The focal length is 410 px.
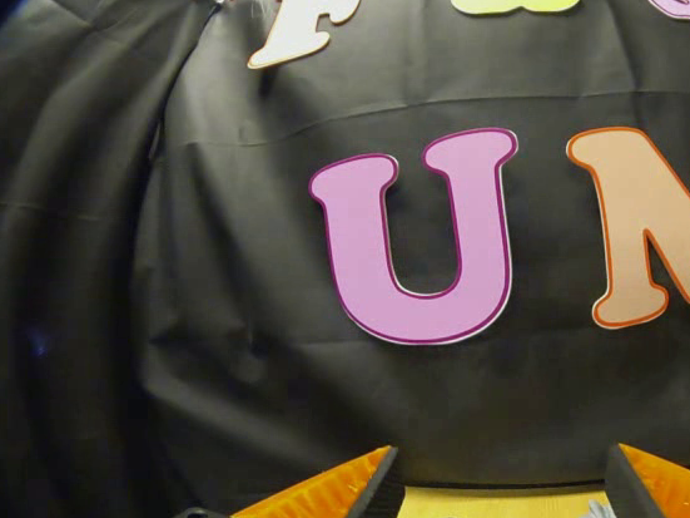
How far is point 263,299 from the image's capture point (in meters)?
0.659

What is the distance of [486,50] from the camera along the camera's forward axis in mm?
561

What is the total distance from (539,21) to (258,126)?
1.784ft

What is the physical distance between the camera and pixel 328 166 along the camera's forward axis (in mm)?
642

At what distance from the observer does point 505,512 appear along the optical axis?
451mm

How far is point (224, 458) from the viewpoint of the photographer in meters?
0.634

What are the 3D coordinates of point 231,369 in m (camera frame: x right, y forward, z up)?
(-0.214, 0.668, -0.206)

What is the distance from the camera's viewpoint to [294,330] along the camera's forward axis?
24.83 inches

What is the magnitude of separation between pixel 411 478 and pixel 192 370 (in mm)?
434

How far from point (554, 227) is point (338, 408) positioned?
1.474 feet

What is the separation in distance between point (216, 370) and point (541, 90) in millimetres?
744

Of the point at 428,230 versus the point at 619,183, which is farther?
the point at 428,230

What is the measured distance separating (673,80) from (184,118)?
2.988ft

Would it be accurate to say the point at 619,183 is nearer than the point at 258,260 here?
Yes

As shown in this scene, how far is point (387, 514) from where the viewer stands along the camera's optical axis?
4.42 inches

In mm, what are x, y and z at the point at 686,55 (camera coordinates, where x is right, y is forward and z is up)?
(515, 407, 417)

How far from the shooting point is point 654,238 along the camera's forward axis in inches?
15.65

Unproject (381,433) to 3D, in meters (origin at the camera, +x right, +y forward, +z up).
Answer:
(0.037, 0.579, -0.306)

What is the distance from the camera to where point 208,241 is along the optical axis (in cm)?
70.7

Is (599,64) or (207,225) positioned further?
(207,225)

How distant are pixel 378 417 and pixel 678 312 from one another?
1.546 ft
